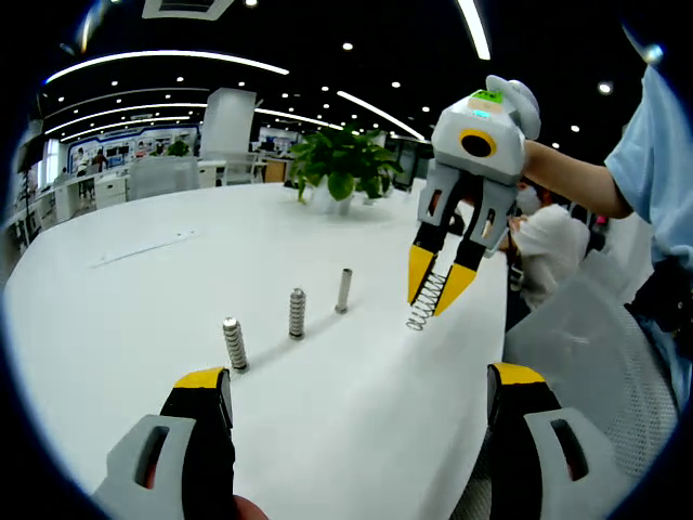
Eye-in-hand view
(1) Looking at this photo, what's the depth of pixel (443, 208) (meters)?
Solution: 0.183 m
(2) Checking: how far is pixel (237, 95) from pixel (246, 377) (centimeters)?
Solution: 592.8 cm
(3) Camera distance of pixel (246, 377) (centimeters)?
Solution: 17.4 cm
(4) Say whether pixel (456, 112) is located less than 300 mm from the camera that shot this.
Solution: yes
